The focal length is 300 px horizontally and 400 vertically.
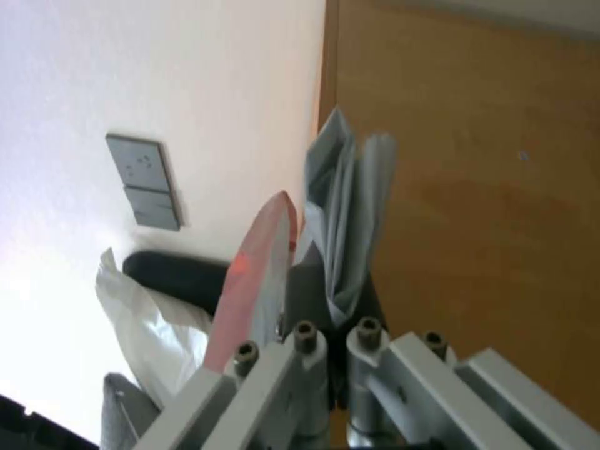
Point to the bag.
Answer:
(340,207)

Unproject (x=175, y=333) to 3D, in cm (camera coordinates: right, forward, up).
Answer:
(-25.8, 62.1, -16.3)

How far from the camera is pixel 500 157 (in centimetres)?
22.8

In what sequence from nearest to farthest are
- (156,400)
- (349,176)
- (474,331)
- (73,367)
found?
1. (349,176)
2. (474,331)
3. (156,400)
4. (73,367)

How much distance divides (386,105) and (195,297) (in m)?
0.548

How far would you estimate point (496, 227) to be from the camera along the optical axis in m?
0.197

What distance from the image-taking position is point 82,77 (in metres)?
0.422

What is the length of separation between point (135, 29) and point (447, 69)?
36.1 cm

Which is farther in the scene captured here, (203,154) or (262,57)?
(203,154)

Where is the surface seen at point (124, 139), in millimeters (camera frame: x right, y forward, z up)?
(-285, 486, 106)

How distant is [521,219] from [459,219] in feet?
0.152

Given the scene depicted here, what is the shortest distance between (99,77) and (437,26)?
0.434 metres

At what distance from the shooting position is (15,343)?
43.87 inches

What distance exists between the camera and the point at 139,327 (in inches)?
25.39

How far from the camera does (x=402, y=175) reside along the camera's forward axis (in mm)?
207

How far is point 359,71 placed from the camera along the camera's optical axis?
25.6 cm

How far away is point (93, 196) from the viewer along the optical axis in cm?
58.2

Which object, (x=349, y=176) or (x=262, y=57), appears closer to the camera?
(x=349, y=176)
